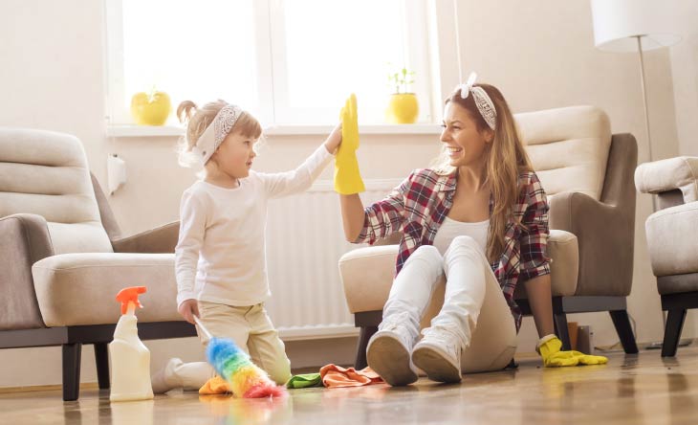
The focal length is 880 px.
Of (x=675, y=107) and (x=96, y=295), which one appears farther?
(x=675, y=107)

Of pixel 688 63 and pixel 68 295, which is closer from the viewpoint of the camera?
pixel 68 295

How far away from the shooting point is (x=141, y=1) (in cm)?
373

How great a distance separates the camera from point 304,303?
3.49m

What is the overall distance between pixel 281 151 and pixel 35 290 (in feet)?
4.86

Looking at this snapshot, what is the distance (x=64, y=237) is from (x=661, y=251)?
6.03 feet

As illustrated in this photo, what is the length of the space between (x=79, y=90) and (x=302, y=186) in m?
1.55

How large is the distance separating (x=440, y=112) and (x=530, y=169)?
1.62 meters

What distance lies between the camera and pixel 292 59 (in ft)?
12.6

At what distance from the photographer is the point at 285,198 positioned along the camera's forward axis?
352 cm

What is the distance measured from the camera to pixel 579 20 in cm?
398

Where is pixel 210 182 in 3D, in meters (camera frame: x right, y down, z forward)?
(-0.36, -0.08, 2.27)

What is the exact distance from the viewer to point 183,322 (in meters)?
2.54

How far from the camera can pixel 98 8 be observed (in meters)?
3.51

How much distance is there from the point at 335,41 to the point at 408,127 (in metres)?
0.56

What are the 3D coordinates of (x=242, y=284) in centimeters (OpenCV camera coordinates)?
(-27, 18, 223)

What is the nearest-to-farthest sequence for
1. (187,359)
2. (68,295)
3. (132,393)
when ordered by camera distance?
(132,393), (68,295), (187,359)

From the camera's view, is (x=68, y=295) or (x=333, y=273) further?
(x=333, y=273)

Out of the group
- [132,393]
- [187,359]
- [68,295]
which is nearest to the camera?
[132,393]

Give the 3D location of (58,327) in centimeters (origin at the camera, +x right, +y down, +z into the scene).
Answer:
(-75, 30, 229)

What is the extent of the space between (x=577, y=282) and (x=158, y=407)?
1402 mm

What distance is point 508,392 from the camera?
4.47ft

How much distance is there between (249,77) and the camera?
12.5 ft
